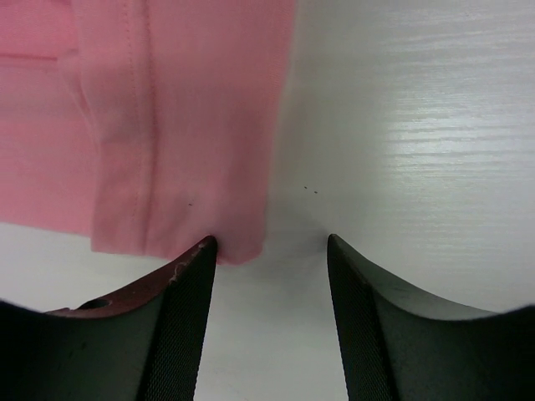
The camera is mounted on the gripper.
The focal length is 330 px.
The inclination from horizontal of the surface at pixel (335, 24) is 0°.
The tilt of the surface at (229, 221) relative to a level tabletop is 5°.
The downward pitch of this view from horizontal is 64°.
